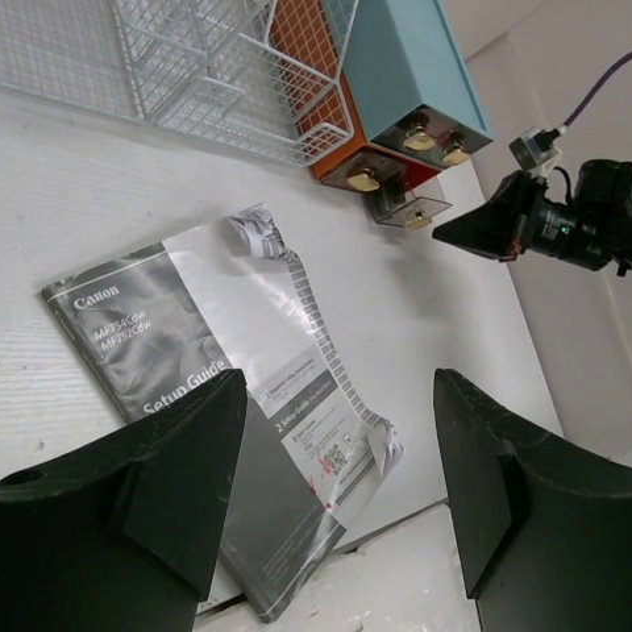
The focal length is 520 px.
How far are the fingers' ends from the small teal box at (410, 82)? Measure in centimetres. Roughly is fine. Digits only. 41
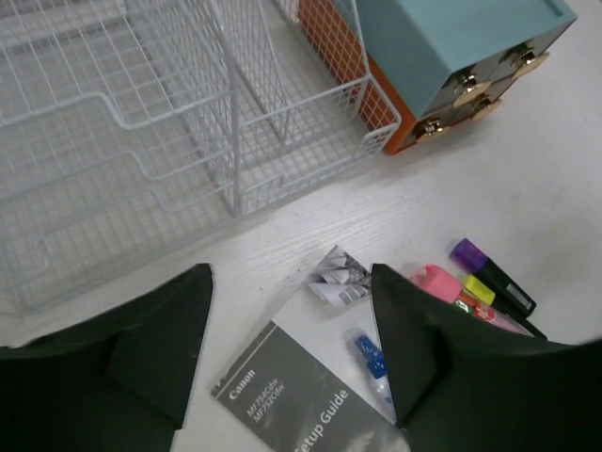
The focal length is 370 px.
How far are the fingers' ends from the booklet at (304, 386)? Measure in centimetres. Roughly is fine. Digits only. 23
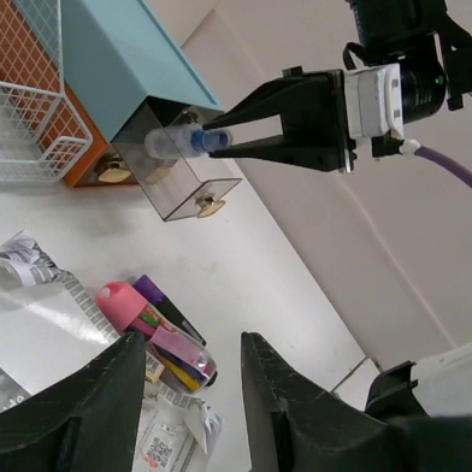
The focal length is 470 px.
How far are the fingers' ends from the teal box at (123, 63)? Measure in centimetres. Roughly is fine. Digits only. 40
